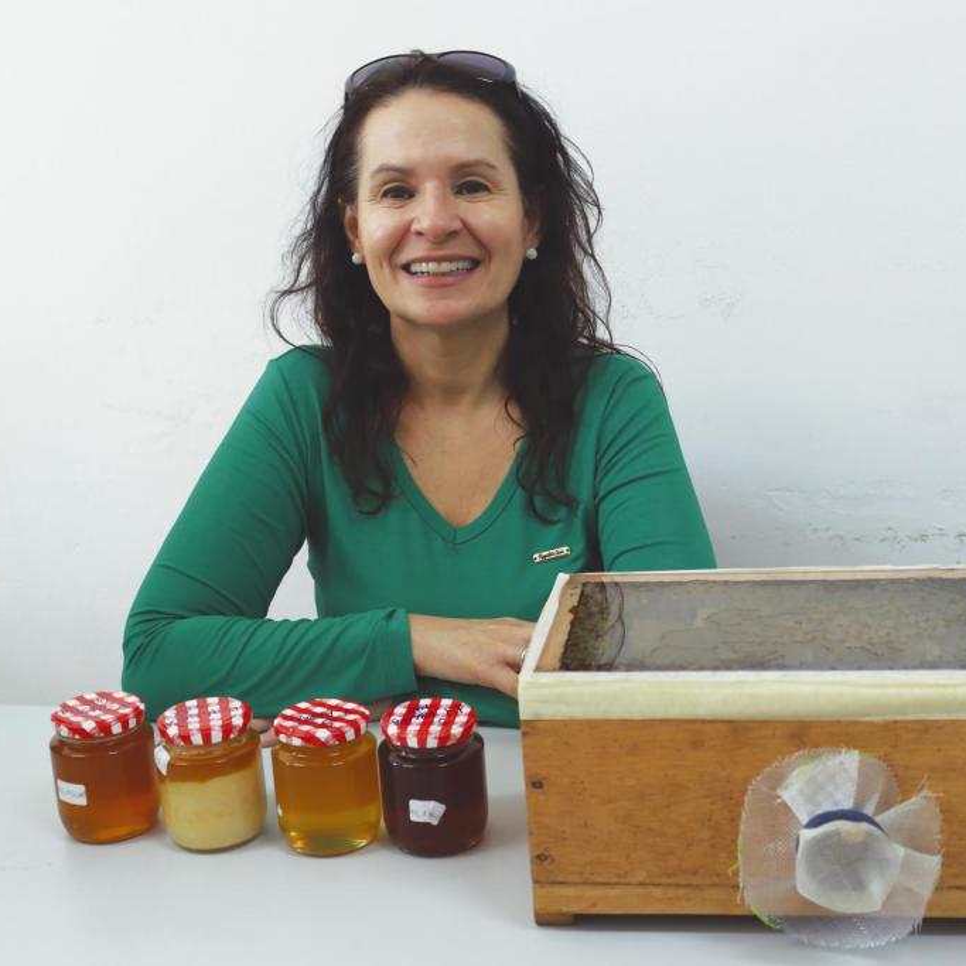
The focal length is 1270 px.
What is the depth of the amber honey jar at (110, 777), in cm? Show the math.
Endpoints: (104, 690), (104, 844)
Real size ≈ 12.7 cm
Size in pixels = 844 − 690 = 154 px
Depth = focal length × real size / size in pixels = 1270 × 12.7 / 154 = 104.7 cm
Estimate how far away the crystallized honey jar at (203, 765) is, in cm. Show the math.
Endpoints: (210, 697), (210, 853)
Real size ≈ 12.6 cm
Size in pixels = 853 − 697 = 156 px
Depth = focal length × real size / size in pixels = 1270 × 12.6 / 156 = 102.6 cm
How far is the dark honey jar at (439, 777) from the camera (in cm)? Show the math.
Endpoints: (432, 697), (432, 857)
Real size ≈ 12.6 cm
Size in pixels = 857 − 697 = 160 px
Depth = focal length × real size / size in pixels = 1270 × 12.6 / 160 = 100.0 cm
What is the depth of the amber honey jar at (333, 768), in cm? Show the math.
Endpoints: (326, 698), (326, 857)
Real size ≈ 12.8 cm
Size in pixels = 857 − 698 = 159 px
Depth = focal length × real size / size in pixels = 1270 × 12.8 / 159 = 102.2 cm
